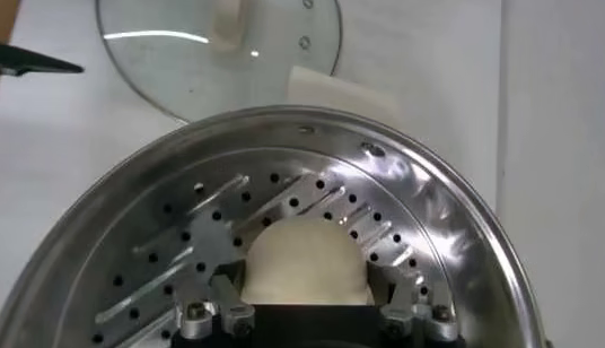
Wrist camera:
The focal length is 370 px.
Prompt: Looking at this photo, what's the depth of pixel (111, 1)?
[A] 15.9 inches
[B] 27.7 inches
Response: A

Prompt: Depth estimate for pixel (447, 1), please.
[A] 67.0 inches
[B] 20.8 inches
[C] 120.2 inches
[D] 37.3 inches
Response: B

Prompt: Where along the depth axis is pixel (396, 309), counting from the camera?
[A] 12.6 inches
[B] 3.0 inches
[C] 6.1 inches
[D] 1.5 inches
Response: C

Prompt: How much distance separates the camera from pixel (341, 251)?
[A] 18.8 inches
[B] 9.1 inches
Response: B

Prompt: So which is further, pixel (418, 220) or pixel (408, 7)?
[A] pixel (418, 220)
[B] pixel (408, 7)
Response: B

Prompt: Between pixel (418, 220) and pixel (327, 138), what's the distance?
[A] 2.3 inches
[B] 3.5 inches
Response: B

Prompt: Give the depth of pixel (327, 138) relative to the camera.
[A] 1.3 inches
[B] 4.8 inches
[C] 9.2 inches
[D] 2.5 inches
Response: C

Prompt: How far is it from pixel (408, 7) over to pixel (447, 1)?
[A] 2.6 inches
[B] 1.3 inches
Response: A

